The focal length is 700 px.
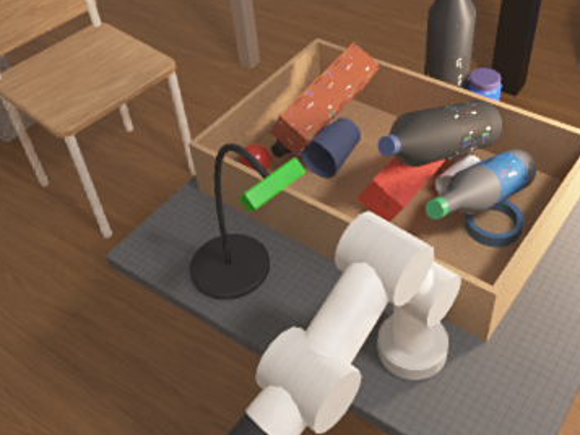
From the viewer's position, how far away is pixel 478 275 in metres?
1.157

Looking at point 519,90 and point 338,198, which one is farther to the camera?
point 519,90

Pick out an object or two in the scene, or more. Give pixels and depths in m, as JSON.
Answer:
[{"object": "cup", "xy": [337, 143], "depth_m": 1.294}, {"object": "bottle", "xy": [484, 184], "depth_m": 1.106}]

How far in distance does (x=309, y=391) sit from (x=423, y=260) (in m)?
0.198

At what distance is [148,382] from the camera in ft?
6.249

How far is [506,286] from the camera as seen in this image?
40.17 inches

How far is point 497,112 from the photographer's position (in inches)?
48.57

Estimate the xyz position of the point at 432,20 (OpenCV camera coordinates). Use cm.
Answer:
(26.4, -36.7, 127.8)

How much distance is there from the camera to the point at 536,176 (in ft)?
4.266

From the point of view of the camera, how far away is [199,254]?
47.85 inches

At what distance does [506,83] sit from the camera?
258.6 cm

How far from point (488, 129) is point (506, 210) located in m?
0.150

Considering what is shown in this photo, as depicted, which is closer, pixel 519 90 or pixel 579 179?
pixel 579 179

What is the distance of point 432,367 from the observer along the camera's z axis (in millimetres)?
1023

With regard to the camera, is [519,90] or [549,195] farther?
[519,90]

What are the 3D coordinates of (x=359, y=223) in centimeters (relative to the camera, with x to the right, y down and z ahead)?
(8.1, 0.6, 81.1)

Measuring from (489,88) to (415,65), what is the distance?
1.499 meters

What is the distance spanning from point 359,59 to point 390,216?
0.307 metres
